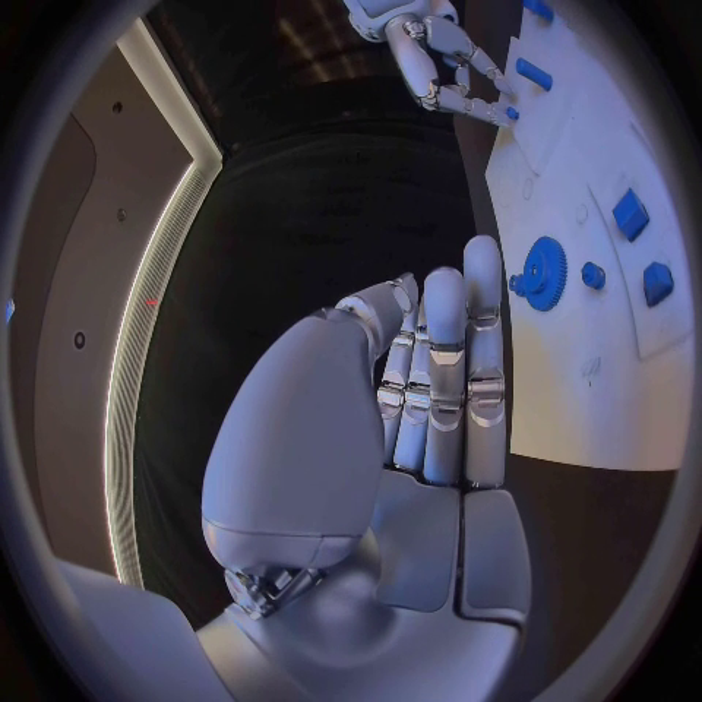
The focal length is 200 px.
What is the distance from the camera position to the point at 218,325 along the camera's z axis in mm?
701

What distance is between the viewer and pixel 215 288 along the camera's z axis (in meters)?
0.741

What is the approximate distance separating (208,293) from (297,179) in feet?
1.944

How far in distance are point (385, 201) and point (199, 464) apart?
1.120 meters

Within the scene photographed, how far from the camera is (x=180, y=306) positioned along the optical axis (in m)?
0.770

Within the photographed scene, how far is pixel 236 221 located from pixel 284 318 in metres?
0.561

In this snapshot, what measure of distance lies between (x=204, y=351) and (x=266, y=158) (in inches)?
35.82

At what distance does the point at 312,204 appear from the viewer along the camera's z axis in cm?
73.3

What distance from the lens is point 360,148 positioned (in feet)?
2.486

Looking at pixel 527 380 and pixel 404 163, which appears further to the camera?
pixel 404 163

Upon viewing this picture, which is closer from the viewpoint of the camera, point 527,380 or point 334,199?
point 527,380

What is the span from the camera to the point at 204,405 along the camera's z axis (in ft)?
2.121

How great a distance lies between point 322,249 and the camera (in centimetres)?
68.4

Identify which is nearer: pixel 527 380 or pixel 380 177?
pixel 527 380

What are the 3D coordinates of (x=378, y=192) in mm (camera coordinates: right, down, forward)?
(95, -508, 695)

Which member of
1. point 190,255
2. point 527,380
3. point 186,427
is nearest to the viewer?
point 527,380

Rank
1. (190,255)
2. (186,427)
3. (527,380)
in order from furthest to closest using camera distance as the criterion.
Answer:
(190,255)
(186,427)
(527,380)

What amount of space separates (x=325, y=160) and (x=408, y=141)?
410 millimetres

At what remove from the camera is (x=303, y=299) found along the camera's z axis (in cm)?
65.9

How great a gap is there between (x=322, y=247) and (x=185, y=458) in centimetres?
91.1

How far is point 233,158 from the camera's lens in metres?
0.957

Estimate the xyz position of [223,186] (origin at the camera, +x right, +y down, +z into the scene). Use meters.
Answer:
(-0.808, -0.811, 0.902)

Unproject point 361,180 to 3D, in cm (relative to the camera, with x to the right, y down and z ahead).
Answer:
(3.2, -57.3, 71.8)
